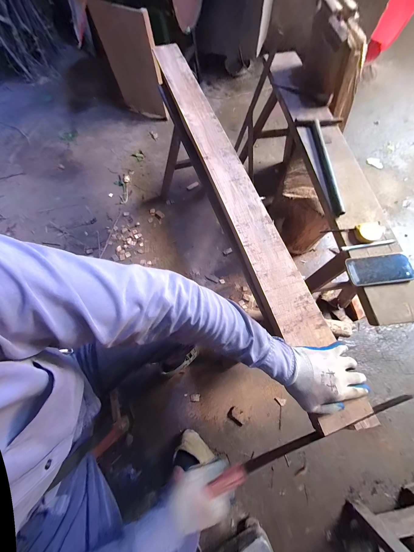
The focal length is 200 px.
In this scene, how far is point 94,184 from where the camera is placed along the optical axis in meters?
1.22

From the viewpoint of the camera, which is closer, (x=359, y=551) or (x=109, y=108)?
(x=359, y=551)

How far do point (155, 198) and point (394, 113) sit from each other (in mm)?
1900

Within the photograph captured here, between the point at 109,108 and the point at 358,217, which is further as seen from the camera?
the point at 109,108

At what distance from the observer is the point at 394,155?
1.36 meters

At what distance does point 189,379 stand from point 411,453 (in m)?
0.88

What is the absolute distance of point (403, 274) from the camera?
505 millimetres

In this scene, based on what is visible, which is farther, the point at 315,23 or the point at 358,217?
the point at 315,23

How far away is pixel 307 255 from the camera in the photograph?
108.0 centimetres

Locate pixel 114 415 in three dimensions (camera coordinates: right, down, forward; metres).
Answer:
(-0.365, 0.546, 0.782)

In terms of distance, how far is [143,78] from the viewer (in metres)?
1.38

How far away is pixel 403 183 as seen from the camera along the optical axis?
128.0 centimetres

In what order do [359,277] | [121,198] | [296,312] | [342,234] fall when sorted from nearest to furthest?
[296,312]
[359,277]
[342,234]
[121,198]

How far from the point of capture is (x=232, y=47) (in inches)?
55.98

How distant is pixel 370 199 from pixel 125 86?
5.806ft

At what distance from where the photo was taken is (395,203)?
1.22 metres

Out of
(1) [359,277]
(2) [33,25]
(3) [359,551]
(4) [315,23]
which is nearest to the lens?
(1) [359,277]

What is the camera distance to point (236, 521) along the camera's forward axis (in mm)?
664

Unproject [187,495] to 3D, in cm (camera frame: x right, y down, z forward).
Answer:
(-3.4, 37.9, 34.4)

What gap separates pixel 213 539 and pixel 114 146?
1.98m

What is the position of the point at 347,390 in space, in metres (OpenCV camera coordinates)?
(0.256, 0.209, 0.363)

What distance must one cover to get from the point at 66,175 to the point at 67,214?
0.787 ft

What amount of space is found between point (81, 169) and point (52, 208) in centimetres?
30.0
